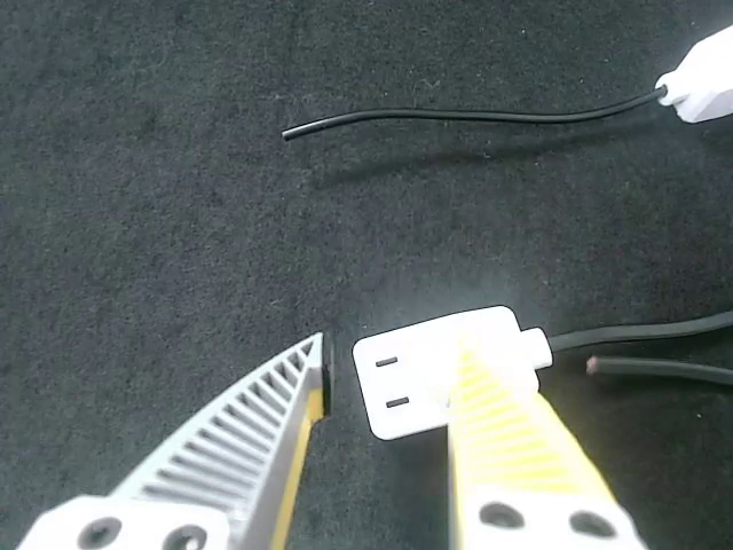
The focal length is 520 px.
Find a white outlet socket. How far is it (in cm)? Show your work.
Position in the image: (407, 384)
Opposite edges: (362, 393), (548, 343)
Size in pixels = √((548 − 362)² + (393 − 343)²) = 193 px
Real size ≈ 5.0 cm
Distance = focal length × real size / size in pixels = 520 × 5.0 / 193 = 13.5 cm
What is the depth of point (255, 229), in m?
0.18
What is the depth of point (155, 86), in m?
0.21
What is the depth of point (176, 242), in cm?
18.7
